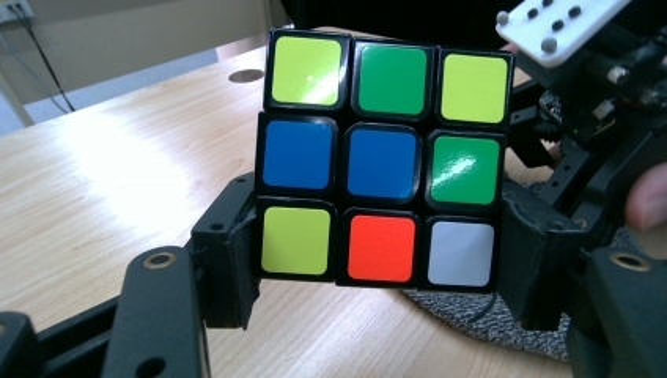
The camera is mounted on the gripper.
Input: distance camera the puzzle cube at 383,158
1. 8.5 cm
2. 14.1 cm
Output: 1.
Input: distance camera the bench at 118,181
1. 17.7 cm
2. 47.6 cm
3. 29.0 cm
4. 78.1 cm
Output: 3.
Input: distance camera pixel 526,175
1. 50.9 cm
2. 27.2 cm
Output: 2.
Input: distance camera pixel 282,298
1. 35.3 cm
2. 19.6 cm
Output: 2.
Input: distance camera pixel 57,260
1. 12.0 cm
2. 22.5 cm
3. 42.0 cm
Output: 2.
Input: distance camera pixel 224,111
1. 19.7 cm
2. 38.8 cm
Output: 2.
